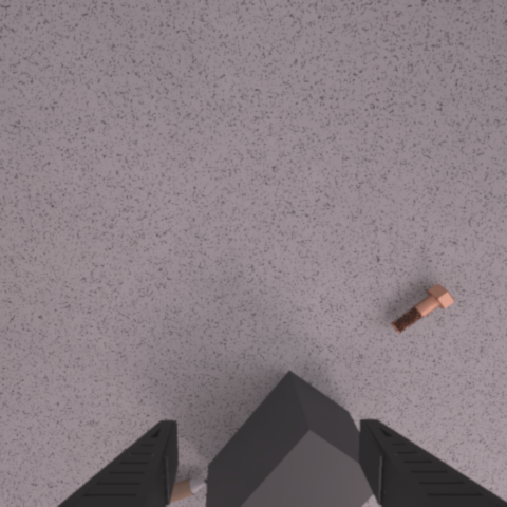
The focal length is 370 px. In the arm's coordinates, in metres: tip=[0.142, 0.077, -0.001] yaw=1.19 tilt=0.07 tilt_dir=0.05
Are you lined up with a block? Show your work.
Block: at (290, 454)
Spot straight below the gripper: (250, 336)
Error right in the picture ≈ 0.015 m
Error up in the picture ≈ -0.034 m
Picture right, in the arm's axes = (cos(yaw), sin(yaw)) = (cos(1.19), sin(1.19)) = (0.372, 0.928)
Picture up, in the arm's axes = (-sin(yaw), cos(yaw)) = (-0.928, 0.372)
Move = error right * picture right + error up * picture up = 0.015 * (0.372, 0.928) + (-0.034) * (-0.928, 0.372) = (0.037, 0.001) m
Target = tip + move = (0.142, 0.077) + (0.037, 0.001) = (0.179, 0.078) m
Distance to move = sqrt(0.037^2 + 0.001^2) = 0.037 m
Lined up (within 0.02 m)? 0.037 >= 0.02, so no
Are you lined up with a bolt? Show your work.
Bolt: at (424, 307)
Spot straight below the gripper: (250, 336)
Error right in the picture ≈ 0.095 m
Error up in the picture ≈ 0.020 m
Picture right, in the arm's axes = (cos(yaw), sin(yaw)) = (cos(1.19), sin(1.19)) = (0.372, 0.928)
Picture up, in the arm's axes = (-sin(yaw), cos(yaw)) = (-0.928, 0.372)
Move = error right * picture right + error up * picture up = 0.095 * (0.372, 0.928) + 0.020 * (-0.928, 0.372) = (0.017, 0.096) m
Target = tip + move = (0.142, 0.077) + (0.017, 0.096) = (0.159, 0.173) m
Distance to move = sqrt(0.017^2 + 0.096^2) = 0.097 m
Lined up (within 0.02 m)? 0.097 >= 0.02, so no
